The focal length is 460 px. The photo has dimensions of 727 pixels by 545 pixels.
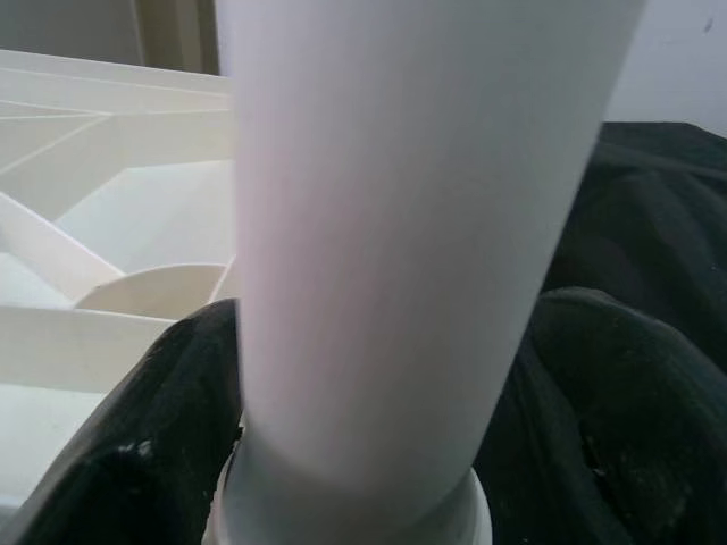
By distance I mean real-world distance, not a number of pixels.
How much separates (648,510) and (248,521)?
5.8cm

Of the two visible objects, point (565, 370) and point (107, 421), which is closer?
point (107, 421)

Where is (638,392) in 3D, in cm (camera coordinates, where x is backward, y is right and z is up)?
(-6.7, 4.0, -1.8)

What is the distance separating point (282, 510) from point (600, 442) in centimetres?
5.0

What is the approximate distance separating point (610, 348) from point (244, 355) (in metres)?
0.057

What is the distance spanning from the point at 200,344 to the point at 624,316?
66 mm

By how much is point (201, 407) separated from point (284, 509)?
0.80 inches

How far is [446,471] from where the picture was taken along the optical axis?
62 millimetres

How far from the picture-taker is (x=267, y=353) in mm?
61

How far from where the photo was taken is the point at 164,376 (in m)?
0.063

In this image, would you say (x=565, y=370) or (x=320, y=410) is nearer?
(x=320, y=410)

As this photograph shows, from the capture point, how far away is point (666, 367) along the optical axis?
0.063 meters

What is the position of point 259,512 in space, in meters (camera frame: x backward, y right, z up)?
(-0.071, -0.016, -0.038)

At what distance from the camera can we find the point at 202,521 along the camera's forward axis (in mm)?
62

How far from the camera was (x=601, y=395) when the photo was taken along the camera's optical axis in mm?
74

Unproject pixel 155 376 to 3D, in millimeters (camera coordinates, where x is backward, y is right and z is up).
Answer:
(-64, -29, -15)

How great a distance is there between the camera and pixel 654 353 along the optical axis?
0.065 metres

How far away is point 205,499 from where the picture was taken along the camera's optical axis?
6.3 centimetres

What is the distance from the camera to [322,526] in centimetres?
6.6
